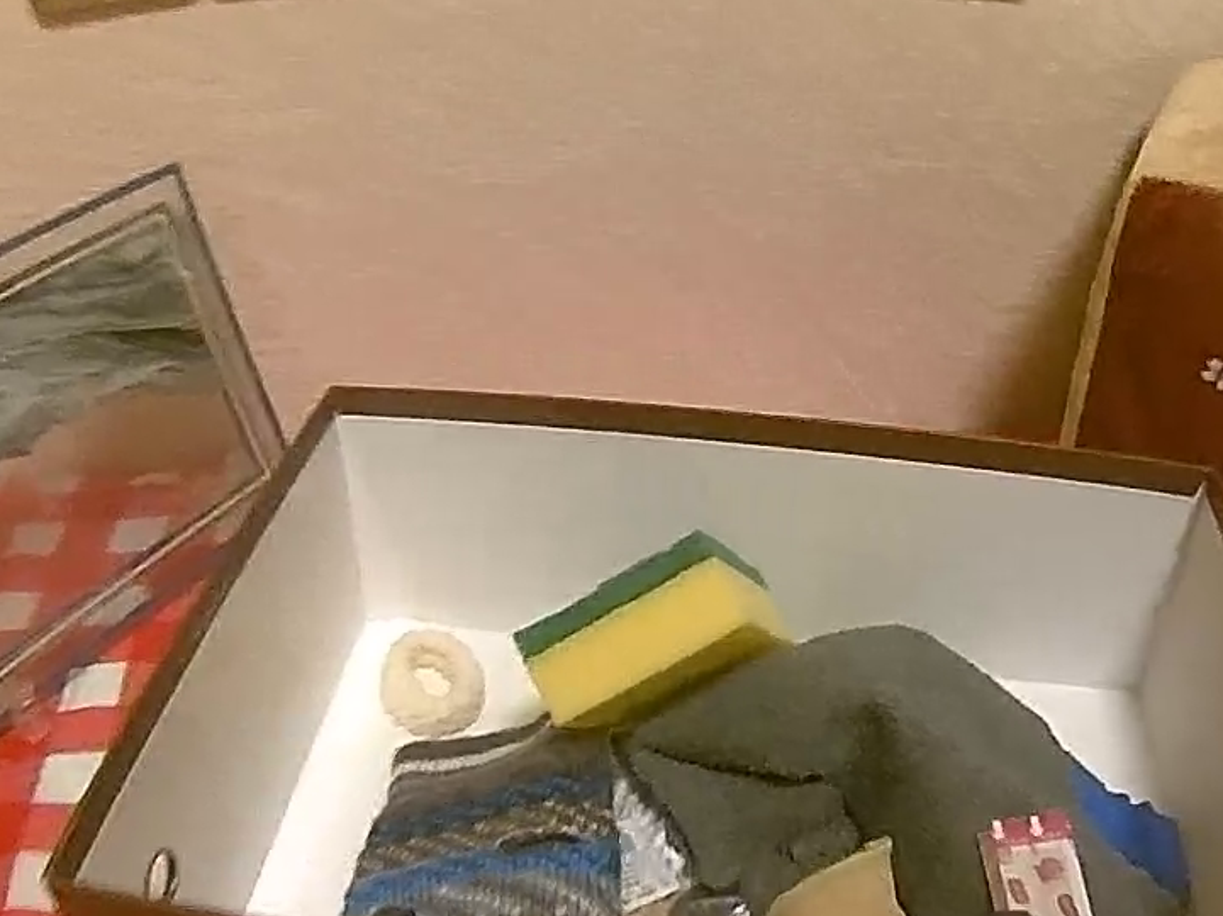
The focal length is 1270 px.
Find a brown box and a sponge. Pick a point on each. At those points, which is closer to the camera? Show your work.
Brown box: pixel (1096, 584), depth ≈ 48.6 cm
Sponge: pixel (691, 608), depth ≈ 38.8 cm
Compare the depths: 38.8 < 48.6
Closer: sponge
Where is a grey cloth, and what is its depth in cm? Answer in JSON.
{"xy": [850, 737], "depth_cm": 41.0}
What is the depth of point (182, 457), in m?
0.537
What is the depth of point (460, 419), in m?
0.467
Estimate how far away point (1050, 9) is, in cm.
53.7
